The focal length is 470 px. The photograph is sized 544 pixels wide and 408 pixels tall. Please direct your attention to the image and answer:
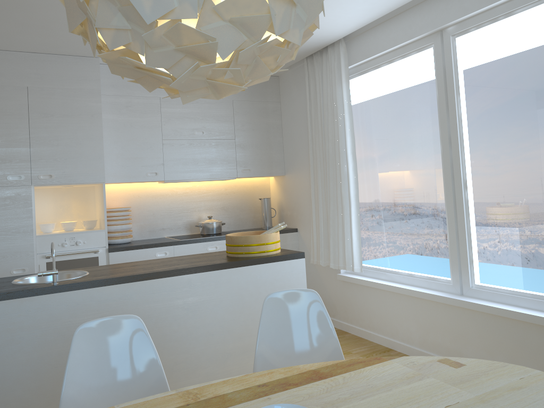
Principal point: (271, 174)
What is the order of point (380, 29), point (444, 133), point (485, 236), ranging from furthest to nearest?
1. point (380, 29)
2. point (444, 133)
3. point (485, 236)

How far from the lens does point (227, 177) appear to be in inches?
200

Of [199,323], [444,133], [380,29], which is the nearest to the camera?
[199,323]

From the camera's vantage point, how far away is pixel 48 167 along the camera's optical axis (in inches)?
161

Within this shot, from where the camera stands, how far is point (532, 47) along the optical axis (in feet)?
9.38

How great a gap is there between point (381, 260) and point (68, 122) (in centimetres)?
303

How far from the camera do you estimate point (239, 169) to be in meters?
5.14

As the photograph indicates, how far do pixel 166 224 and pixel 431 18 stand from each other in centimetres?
332

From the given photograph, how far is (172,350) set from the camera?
268 centimetres

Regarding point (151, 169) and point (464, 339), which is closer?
point (464, 339)

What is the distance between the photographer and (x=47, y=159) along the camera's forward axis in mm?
4077

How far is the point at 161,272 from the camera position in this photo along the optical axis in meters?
2.68

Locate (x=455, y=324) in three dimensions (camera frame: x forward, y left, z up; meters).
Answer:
(3.33, -1.30, -1.06)

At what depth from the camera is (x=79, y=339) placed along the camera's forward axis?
1.82m

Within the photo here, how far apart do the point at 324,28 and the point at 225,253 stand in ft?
6.68

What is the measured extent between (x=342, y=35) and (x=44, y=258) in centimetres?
323

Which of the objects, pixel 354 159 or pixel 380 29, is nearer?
pixel 380 29

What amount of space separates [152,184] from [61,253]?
4.17ft

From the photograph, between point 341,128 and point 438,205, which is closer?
point 438,205

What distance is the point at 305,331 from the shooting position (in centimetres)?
216

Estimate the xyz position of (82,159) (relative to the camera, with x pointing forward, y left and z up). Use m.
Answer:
(4.21, 1.70, 0.13)

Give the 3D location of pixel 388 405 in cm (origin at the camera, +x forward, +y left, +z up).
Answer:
(135, -34, -66)

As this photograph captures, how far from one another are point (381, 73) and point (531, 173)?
1594 millimetres
